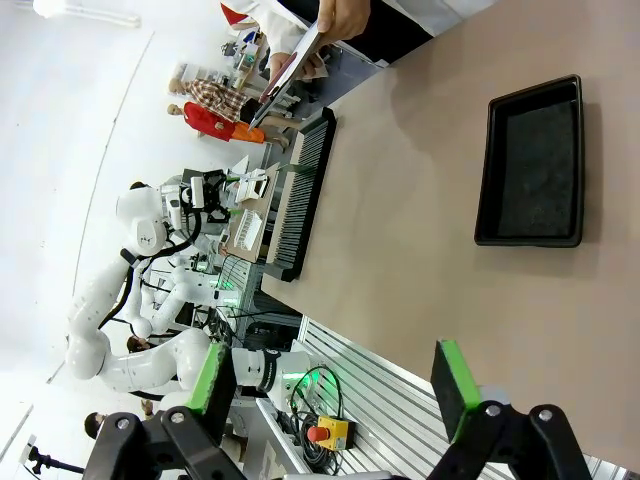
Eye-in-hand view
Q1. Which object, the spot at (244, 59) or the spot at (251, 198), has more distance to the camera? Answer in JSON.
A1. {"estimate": "spot at (244, 59)"}

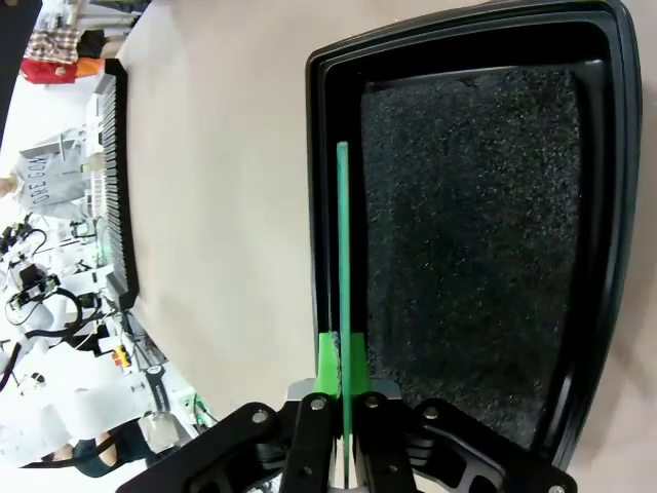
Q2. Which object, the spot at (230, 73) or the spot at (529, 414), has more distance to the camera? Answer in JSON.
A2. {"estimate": "spot at (230, 73)"}

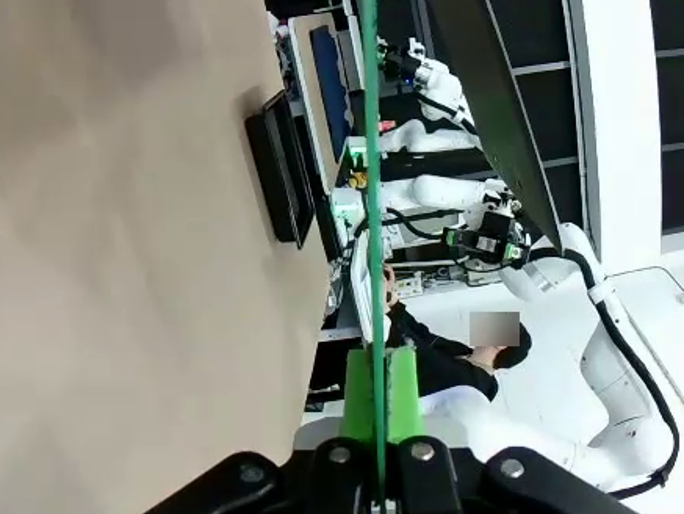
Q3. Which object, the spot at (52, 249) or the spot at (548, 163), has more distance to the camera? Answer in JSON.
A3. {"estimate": "spot at (548, 163)"}

